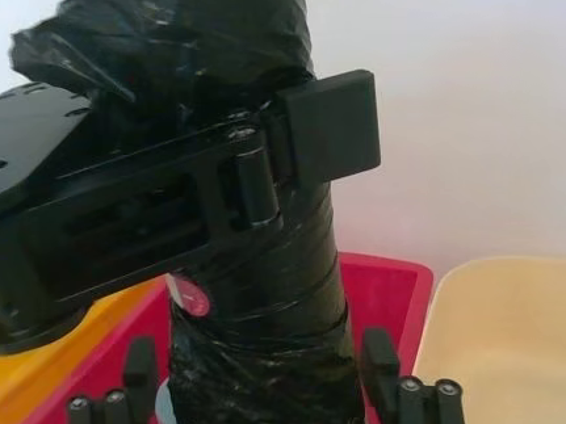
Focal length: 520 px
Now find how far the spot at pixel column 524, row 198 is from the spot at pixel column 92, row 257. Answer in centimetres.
Estimated: 34.8 cm.
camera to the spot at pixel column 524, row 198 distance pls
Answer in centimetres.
It's 36.7 cm away.
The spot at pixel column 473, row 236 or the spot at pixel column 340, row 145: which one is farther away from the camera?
I'd go with the spot at pixel column 473, row 236.
